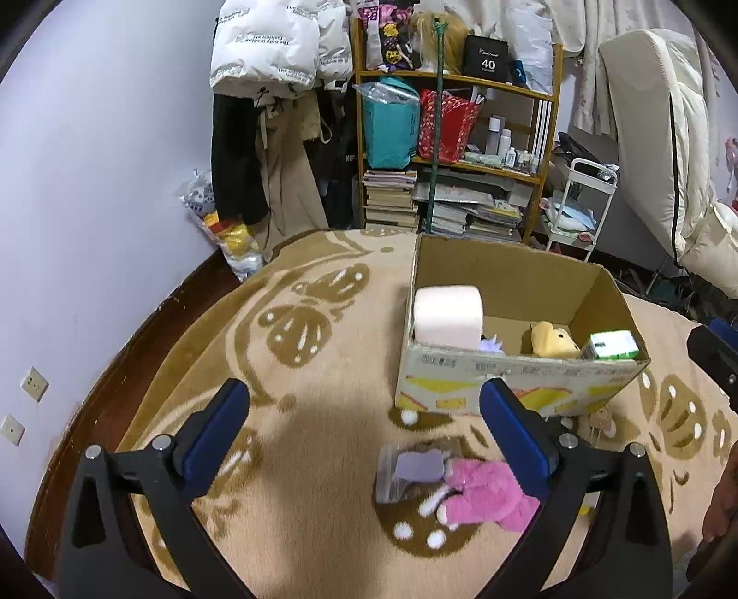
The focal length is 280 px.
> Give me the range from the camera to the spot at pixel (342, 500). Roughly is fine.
About 20 cm.
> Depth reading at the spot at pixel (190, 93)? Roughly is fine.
About 68 cm.
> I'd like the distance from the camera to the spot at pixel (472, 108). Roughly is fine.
About 74 cm.
